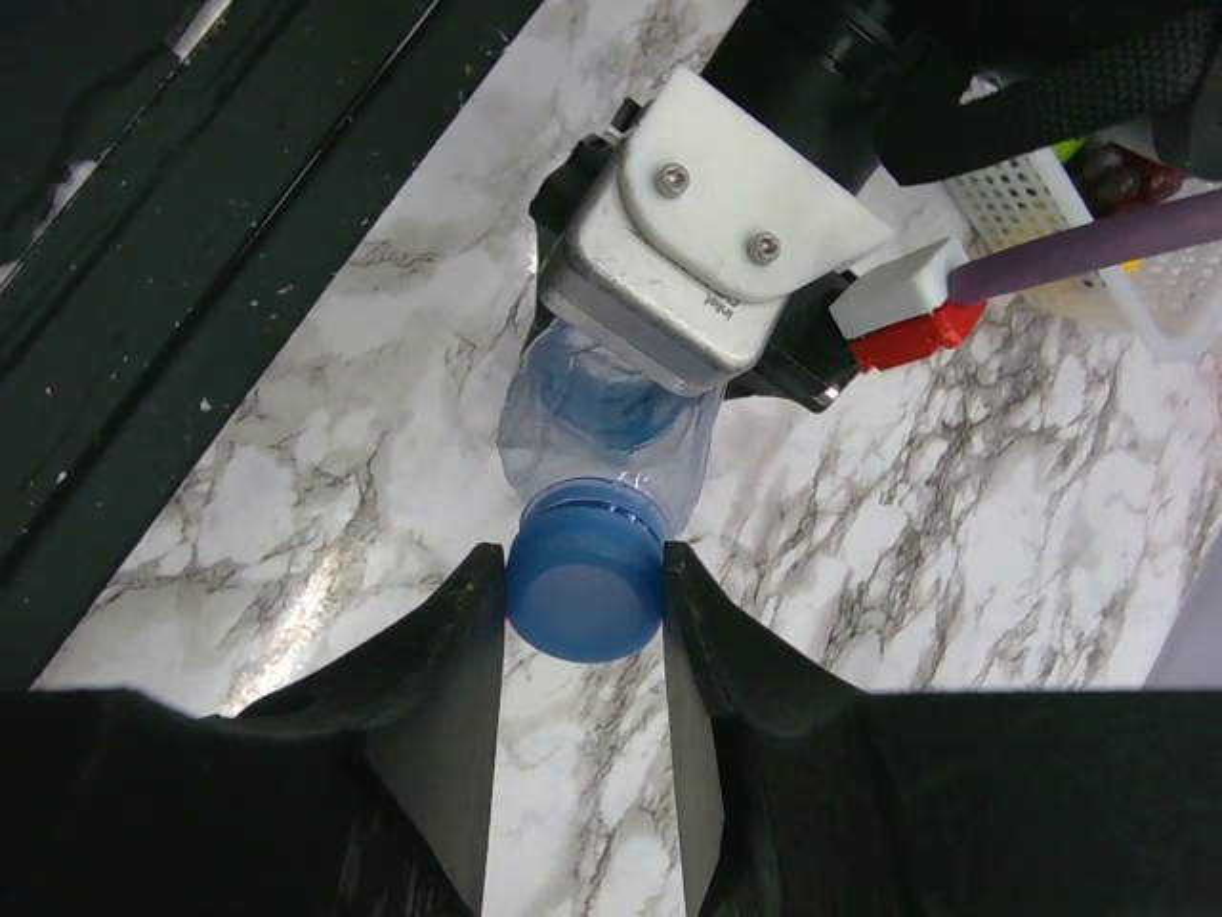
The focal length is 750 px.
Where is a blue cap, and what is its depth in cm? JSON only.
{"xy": [583, 577], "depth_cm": 14.1}
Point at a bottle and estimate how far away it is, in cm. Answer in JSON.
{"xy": [604, 449], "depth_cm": 18.5}
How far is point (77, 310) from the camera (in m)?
0.32
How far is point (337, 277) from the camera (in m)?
0.35
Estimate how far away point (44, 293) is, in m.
0.31
